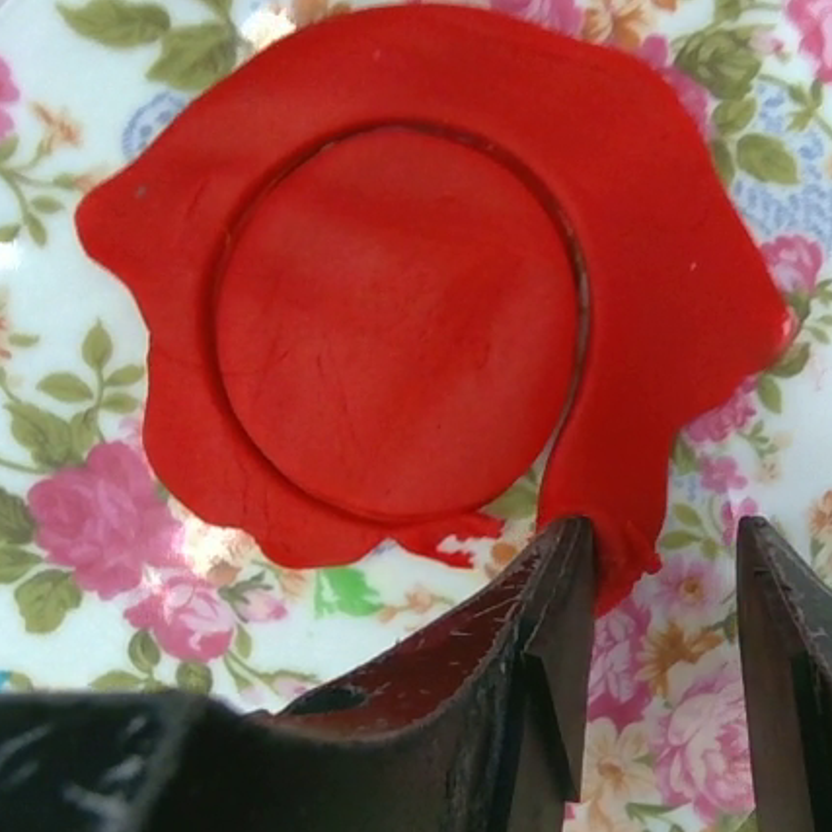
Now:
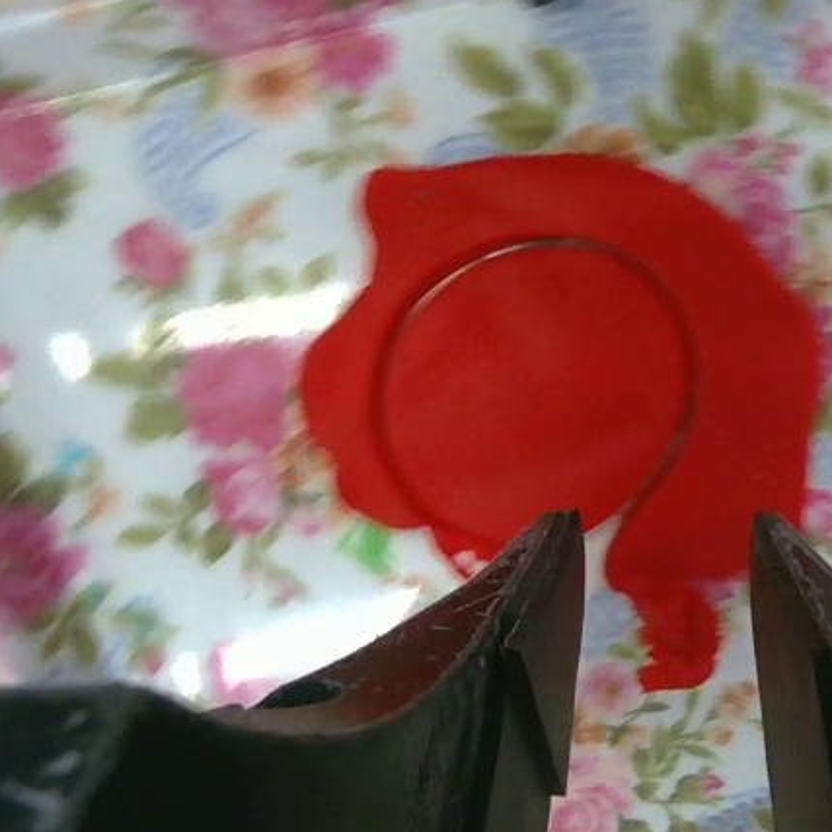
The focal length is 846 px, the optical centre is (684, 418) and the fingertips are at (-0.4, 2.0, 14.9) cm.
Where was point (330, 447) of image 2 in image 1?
[232, 518]
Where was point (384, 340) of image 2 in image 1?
[208, 370]
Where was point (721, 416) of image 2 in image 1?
[607, 227]
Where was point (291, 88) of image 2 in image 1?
out of view
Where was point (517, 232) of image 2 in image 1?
[263, 169]
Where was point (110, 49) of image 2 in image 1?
out of view
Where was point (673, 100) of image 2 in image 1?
out of view
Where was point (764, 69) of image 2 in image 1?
out of view
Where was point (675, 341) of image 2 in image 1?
[510, 180]
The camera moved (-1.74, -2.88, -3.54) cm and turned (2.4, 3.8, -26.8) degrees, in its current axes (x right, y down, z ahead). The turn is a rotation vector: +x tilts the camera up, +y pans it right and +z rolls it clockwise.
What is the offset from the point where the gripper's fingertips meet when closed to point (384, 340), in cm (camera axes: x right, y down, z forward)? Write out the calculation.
In image 1: (208, 370)
Lens distortion: small
Without the rotation = (208, 370) rotated by (-2.4, -3.8, 26.8) degrees = (205, 174)
Parallax in x = 205 - 384 = -179 px
Pixels from centre = 205 - 684 = -479 px
Depth = (focal length × move right - pixels from centre × move ahead) / parallax = (846 × (-1.74) - (-479) × (-3.54)) / (-179) = (-1472.04 - 1695.66) / (-179) = -3167.7 / (-179) = 17.7 cm
Right of the camera = (x - centre x) × depth / focal length = (384 - 684) × 17.7 / 846 = -6.3 cm
Down from the camera = (y - centre y) × depth / focal length = (340 - 418) × 17.7 / 846 = -1.6 cm
Offset = (right, down, depth) - fingertips = (-6.3, -1.6, 17.7) - (-0.4, 2.0, 14.9) = (-5.9, -3.6, 2.8) cm
Between the fingers? no
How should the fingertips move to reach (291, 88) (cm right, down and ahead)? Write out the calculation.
In image 1: out of view, so can't triangulate
Estimated depth ≈ 16.5 cm
Right of the camera = (x - centre x) × depth / focal length = (291 - 684) × 16.5 / 846 = -7.7 cm
Down from the camera = (y - centre y) × depth / focal length = (88 - 418) × 16.5 / 846 = -6.4 cm
Offset = (right, down, depth) - fingertips = (-7.7, -6.4, 16.5) - (-0.4, 2.0, 14.9) = (-7.3, -8.4, 1.6) cm
Between the fingers? no
